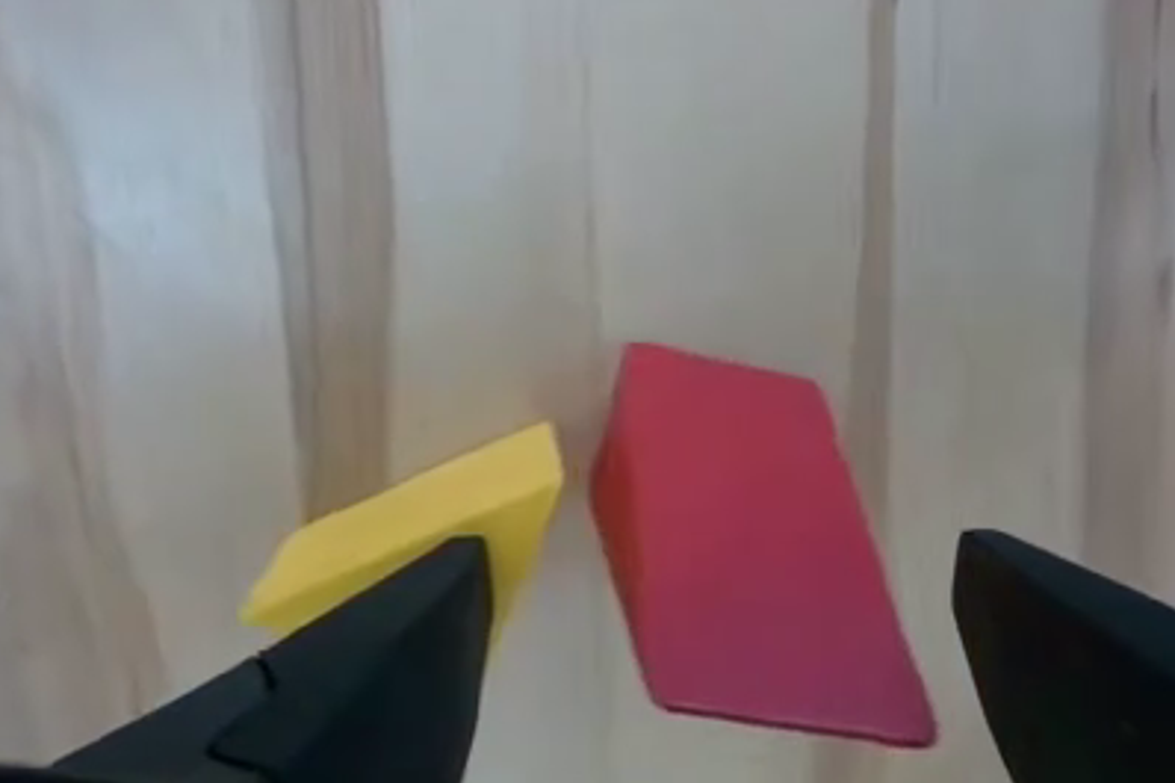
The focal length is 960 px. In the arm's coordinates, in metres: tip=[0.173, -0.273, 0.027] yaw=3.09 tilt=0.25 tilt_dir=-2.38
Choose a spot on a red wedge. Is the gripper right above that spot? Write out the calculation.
Red wedge: at (754, 548)
Where the gripper would land: (717, 578)
Gap right in the image ≈ 0.003 m
Gap up in the image ≈ 0.005 m
Image right, in the arm's axes = (cos(yaw), sin(yaw)) = (cos(3.09), sin(3.09)) = (-0.999, 0.052)
Image up, in the arm's axes = (-sin(yaw), cos(yaw)) = (-0.052, -0.999)
Move = gap right * image right + gap up * image up = 0.003 * (-0.999, 0.052) + 0.005 * (-0.052, -0.999) = (-0.003, -0.005) m
Target = tip + move = (0.173, -0.273) + (-0.003, -0.005) = (0.170, -0.278) m
Distance to move = sqrt((-0.003)^2 + (-0.005)^2) = 0.006 m
Lined up (within 0.02 m)? 0.006 < 0.02, so yes
